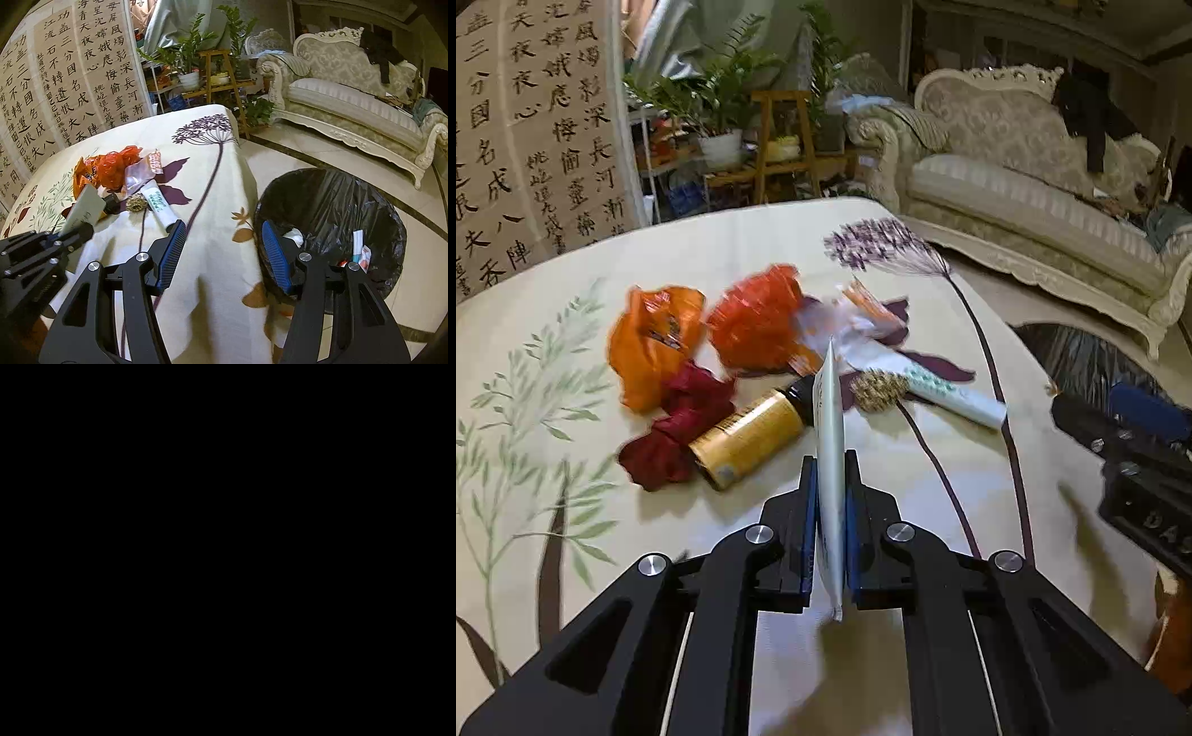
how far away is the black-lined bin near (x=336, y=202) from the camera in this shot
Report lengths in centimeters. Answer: It's roughly 29.1 cm from the lens.
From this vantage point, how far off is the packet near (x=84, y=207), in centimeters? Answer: Roughly 12.9 cm.
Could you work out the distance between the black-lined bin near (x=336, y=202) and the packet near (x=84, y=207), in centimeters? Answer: Somewhere around 39.7 cm.
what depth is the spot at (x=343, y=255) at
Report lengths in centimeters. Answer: 22.7 cm from the camera.
